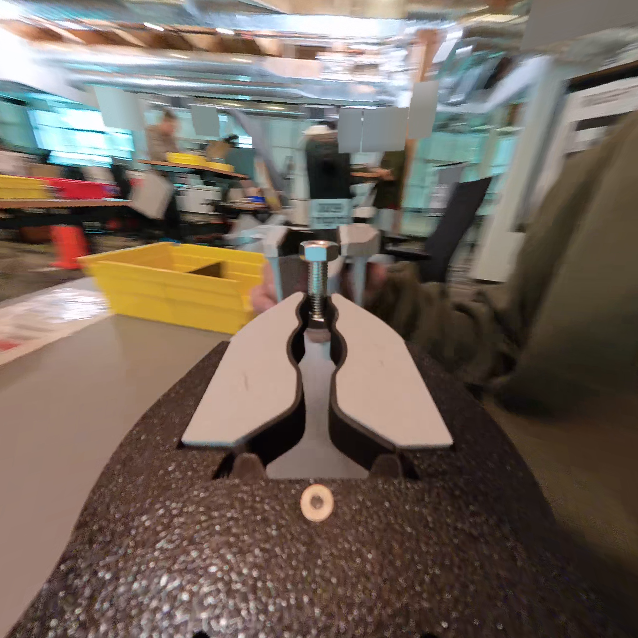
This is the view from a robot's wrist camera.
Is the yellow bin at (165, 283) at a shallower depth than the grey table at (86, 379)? no
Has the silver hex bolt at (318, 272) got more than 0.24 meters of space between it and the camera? no
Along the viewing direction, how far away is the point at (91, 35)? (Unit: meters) Depth: 4.70 meters.
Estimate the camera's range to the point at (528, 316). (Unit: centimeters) 32 centimeters from the camera.
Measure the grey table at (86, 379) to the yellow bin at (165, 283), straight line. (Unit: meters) About 0.17 meters apart.
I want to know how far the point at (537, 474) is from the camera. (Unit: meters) It's roughly 0.19 meters from the lens.
